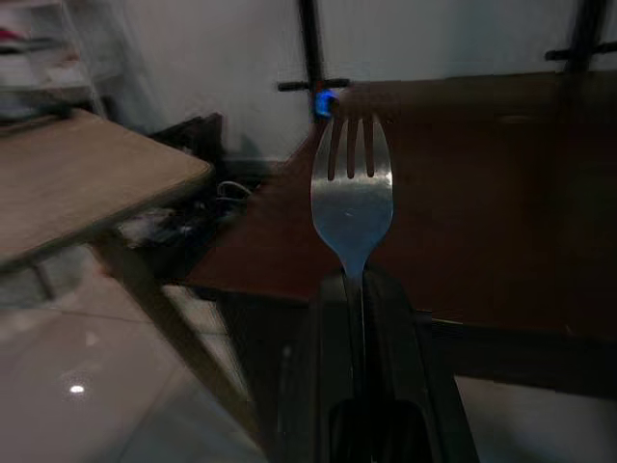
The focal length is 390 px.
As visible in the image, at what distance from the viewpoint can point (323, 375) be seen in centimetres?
6.8

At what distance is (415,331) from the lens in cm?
7.8

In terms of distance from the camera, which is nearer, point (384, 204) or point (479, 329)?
point (384, 204)

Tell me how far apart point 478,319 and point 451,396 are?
20.9cm

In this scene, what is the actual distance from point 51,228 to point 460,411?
46.7 cm

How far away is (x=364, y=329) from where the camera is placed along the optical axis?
0.275 ft

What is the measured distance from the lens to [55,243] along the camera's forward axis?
1.318 feet

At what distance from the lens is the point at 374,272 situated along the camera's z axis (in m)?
0.100

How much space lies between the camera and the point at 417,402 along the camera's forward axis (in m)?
0.065

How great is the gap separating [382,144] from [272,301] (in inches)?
7.89

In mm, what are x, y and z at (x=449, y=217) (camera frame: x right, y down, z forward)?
(133, -8, 371)

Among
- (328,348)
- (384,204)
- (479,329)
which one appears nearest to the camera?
(328,348)

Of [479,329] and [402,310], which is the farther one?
[479,329]

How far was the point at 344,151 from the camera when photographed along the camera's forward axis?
0.426 ft

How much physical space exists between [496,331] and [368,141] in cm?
18.0

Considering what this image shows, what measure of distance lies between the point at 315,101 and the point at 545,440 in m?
0.883

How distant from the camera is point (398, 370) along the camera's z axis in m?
0.069

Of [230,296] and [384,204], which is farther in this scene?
[230,296]

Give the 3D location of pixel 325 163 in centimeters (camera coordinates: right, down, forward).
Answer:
(0.5, -2.0, 12.7)

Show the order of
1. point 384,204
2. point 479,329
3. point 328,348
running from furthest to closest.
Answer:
point 479,329 > point 384,204 > point 328,348

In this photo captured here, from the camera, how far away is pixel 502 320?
0.252 metres

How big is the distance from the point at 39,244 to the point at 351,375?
0.428 metres

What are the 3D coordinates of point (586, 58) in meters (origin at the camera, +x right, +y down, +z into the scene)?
(0.609, -0.368, 0.859)
